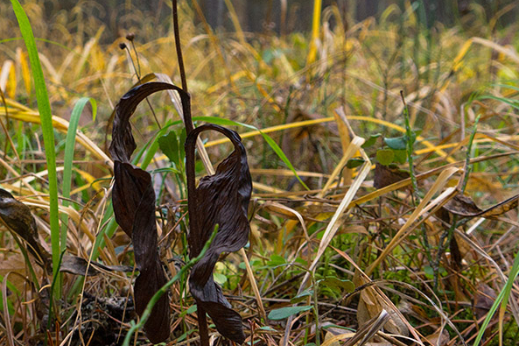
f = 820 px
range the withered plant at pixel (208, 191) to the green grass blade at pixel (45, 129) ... 107mm
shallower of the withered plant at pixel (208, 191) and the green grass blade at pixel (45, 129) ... the withered plant
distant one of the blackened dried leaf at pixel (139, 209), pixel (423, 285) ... pixel (423, 285)
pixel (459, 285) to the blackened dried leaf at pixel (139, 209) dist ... 222mm
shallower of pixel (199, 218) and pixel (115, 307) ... pixel (199, 218)
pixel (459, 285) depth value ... 478mm
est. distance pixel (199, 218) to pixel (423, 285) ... 187mm
